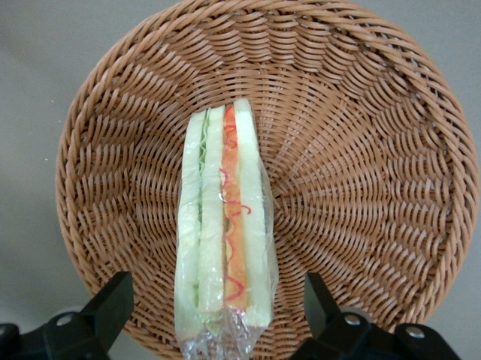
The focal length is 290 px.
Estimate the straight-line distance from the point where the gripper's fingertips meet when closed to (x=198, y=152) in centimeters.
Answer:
8.1

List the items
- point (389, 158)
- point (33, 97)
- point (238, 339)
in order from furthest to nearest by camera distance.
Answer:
point (33, 97) > point (389, 158) > point (238, 339)

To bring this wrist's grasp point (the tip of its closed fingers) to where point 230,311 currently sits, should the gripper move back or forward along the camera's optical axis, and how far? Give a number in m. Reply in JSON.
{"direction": "back", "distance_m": 0.021}

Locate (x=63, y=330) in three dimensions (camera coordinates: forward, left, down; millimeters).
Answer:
(99, 61, 50)

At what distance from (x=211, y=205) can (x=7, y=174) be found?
22.8 centimetres

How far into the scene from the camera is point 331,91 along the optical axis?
0.220 metres

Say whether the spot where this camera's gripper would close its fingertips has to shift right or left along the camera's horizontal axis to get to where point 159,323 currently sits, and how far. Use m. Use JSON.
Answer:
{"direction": "left", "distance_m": 0.059}

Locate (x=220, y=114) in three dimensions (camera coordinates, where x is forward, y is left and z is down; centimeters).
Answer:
(20.7, 1.6, -4.9)

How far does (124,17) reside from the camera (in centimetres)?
23.2

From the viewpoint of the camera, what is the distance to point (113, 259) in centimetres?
24.2

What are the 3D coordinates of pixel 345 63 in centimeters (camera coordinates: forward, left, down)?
(19.5, -6.9, -8.1)

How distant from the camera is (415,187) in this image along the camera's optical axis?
0.214 meters

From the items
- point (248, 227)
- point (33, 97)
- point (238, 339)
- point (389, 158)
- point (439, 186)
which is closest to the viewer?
point (238, 339)

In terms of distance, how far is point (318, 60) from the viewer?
0.203m

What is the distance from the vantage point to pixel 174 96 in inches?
9.05

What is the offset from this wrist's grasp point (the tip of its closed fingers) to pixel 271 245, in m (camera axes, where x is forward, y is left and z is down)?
(0.004, -0.029, -0.017)

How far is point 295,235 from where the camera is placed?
25.1 cm

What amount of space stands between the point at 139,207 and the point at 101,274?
62 mm

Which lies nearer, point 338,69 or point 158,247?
point 338,69

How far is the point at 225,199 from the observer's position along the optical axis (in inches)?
6.69

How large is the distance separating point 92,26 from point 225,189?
183 millimetres

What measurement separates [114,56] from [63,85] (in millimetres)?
95

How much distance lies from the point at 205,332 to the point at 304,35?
183mm

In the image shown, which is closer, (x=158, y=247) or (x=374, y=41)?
(x=374, y=41)

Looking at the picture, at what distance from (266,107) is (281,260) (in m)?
0.132

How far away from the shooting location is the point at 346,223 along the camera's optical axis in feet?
0.784
